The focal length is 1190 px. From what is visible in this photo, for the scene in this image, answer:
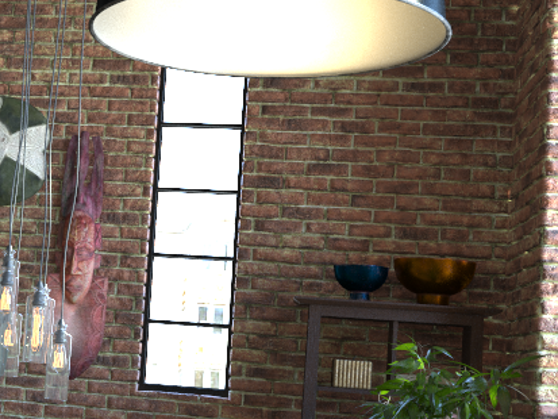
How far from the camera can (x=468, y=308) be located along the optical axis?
5.06 meters

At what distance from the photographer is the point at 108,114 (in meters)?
5.55

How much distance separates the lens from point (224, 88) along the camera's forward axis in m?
5.70

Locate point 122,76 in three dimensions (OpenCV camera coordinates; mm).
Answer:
(-727, -624, 5570)

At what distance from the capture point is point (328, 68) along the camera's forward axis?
2063mm

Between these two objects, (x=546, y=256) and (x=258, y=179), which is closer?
(x=546, y=256)

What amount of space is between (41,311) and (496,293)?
2345mm

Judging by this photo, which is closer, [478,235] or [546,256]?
[546,256]

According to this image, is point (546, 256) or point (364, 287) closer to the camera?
point (546, 256)

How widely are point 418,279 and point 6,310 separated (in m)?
1.96

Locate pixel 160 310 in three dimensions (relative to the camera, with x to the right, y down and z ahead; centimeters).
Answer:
(-55, 47, 556)

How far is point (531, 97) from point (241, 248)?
135 centimetres

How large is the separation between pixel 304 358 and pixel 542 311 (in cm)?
110

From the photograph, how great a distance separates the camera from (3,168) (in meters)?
5.39

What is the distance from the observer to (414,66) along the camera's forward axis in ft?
18.3

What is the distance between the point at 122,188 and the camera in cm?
550

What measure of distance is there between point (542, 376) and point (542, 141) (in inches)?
35.2

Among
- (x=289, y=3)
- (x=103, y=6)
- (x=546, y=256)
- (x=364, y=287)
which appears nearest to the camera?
(x=103, y=6)

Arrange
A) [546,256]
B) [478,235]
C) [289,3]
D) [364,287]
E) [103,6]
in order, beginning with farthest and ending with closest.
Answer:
[478,235] → [364,287] → [546,256] → [289,3] → [103,6]

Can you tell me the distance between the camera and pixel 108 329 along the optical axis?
5.42 m

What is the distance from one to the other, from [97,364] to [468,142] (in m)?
1.91

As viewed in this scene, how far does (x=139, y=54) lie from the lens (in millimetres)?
1984

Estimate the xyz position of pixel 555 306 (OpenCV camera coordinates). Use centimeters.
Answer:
(101, 36, 476)
